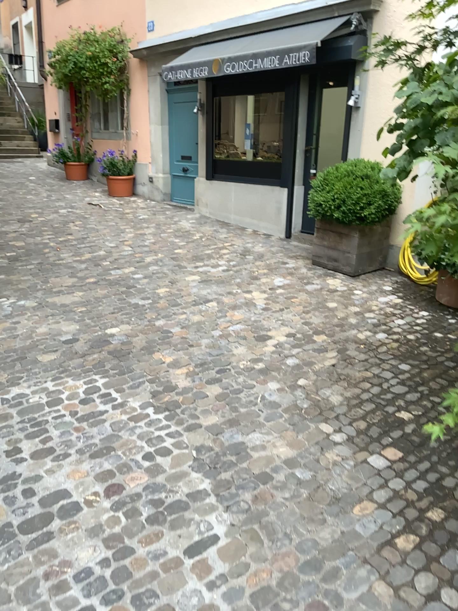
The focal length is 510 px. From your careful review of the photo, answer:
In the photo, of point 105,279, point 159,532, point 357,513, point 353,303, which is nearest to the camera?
point 159,532

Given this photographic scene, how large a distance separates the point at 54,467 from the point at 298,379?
156 cm

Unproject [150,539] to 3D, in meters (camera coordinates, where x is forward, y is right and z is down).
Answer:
(1.99, -0.30, 0.94)

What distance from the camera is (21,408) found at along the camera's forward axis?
2824 mm

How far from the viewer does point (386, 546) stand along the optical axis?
2.00 metres

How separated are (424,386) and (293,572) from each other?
170 centimetres

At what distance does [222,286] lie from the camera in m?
4.86

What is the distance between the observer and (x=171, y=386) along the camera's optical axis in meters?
3.11

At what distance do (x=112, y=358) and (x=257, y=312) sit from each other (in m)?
1.38

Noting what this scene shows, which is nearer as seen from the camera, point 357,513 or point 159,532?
point 159,532

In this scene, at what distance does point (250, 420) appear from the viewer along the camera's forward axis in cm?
281

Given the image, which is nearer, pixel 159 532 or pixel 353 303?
pixel 159 532

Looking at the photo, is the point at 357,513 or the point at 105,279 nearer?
the point at 357,513

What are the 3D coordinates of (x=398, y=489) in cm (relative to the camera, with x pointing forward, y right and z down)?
(231, 77, 86)

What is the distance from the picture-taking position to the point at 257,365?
11.2ft

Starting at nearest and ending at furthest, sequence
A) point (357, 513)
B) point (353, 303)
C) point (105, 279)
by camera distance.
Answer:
point (357, 513), point (353, 303), point (105, 279)

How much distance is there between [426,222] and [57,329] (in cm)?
324

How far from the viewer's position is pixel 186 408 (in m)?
2.89

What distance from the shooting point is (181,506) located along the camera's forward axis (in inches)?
85.0

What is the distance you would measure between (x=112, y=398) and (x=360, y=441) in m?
1.40

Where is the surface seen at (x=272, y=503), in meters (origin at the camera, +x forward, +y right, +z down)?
(2.20, 0.19, 0.88)

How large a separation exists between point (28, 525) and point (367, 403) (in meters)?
1.90

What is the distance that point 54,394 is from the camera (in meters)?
2.97
